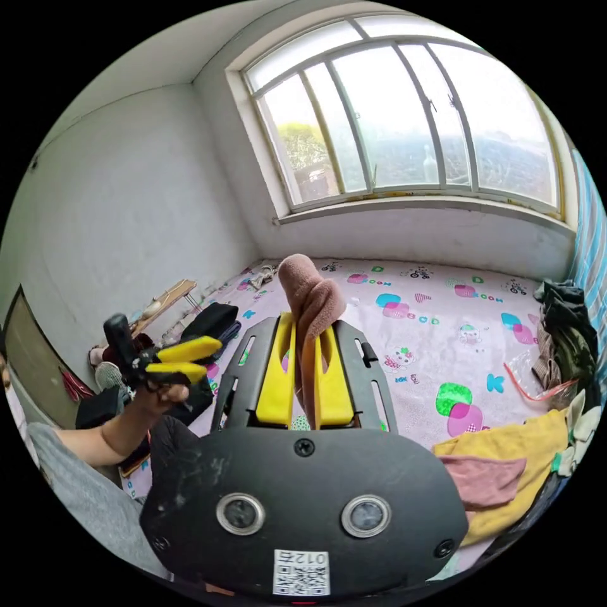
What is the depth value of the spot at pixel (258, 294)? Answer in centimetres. approximately 227.6 cm
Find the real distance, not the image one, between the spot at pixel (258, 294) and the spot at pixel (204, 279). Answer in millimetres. approximately 1228 mm
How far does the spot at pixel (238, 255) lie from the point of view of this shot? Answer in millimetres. approximately 3094 mm
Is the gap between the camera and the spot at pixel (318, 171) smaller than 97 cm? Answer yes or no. no
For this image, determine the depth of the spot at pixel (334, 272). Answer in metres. approximately 2.146 m
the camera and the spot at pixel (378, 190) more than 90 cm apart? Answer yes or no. yes
